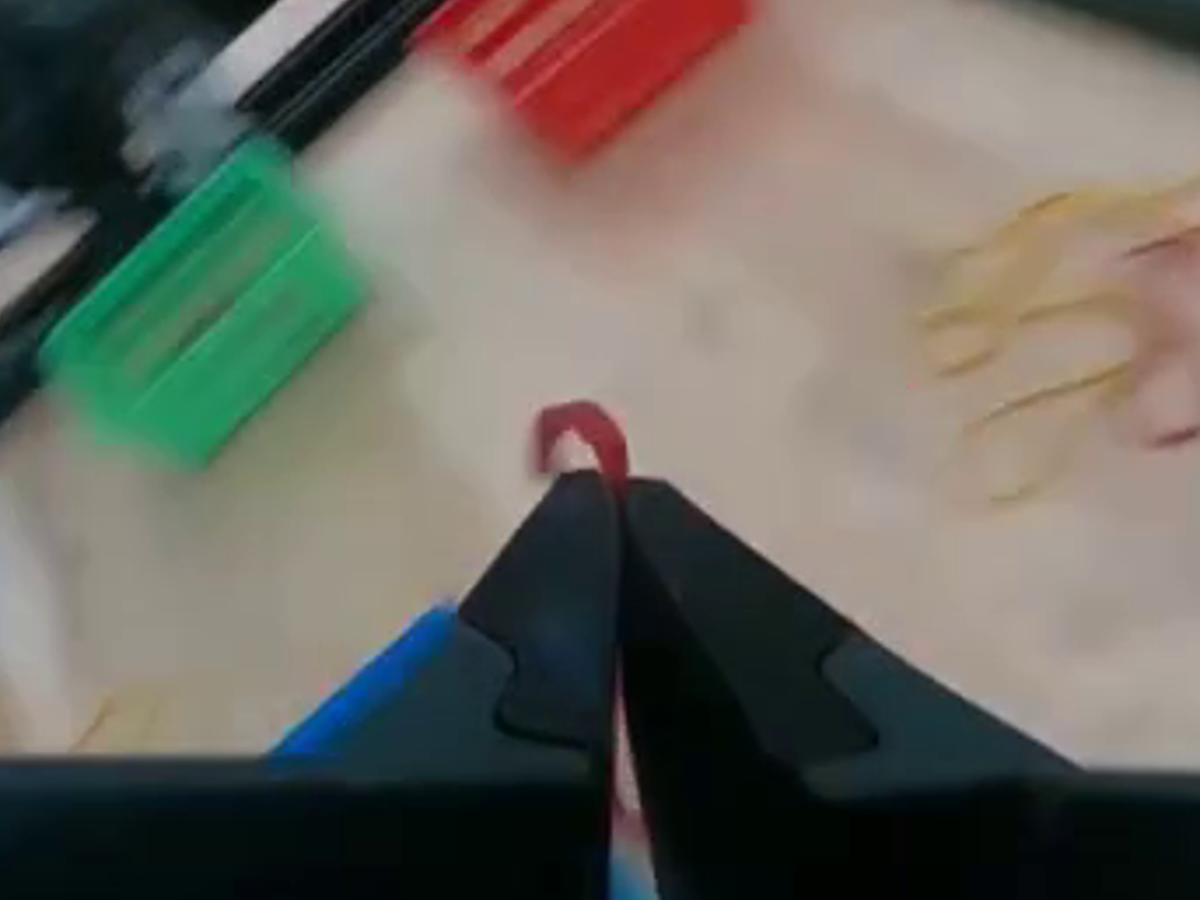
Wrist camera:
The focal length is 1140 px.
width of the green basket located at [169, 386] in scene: 16.8cm
